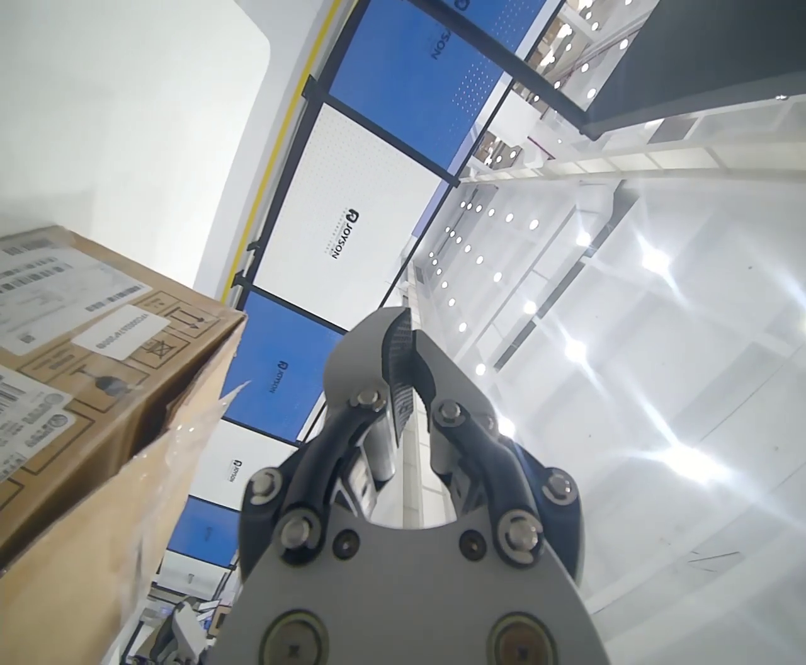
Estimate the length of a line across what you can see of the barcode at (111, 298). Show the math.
Real size ≈ 4.2 cm
Edge pixels: (86, 310), (141, 285)
Size in the image = √((141 - 86)² + (310 - 285)²) = 60 px
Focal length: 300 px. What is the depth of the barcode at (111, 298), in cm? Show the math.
Depth = focal length × real size / size in the image = 300 × 4.2 / 60 = 21.0 cm
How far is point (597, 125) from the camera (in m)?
0.412
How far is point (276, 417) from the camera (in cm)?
295.3
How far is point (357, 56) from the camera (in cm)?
182.5
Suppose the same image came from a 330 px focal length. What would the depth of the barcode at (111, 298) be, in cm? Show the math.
Depth = focal length × real size / size in the image = 330 × 4.2 / 60 = 23.1 cm
